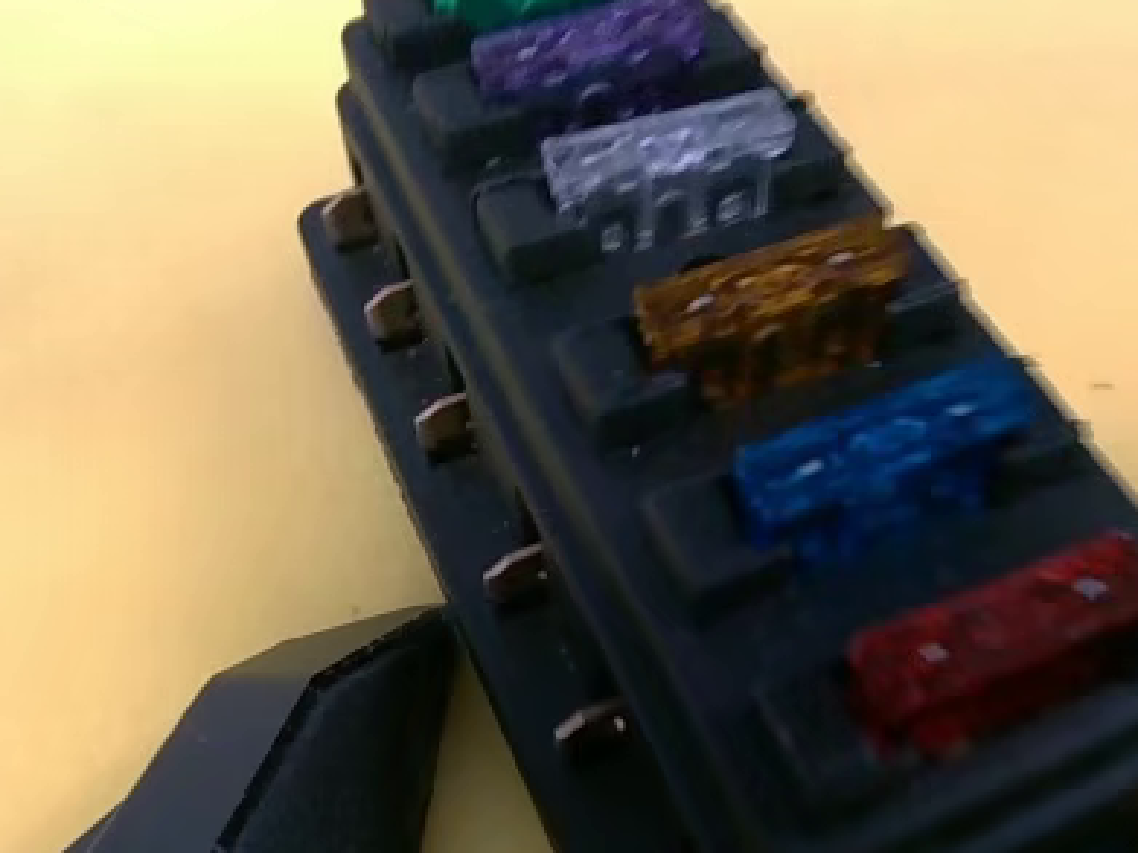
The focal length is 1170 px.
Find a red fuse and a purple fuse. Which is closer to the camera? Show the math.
Red fuse: at (967, 665), depth ≈ 7.1 cm
Purple fuse: at (601, 62), depth ≈ 10.3 cm
Comparison: 7.1 < 10.3
Answer: red fuse
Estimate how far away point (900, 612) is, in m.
0.077
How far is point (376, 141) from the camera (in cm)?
11.0
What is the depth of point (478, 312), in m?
0.094
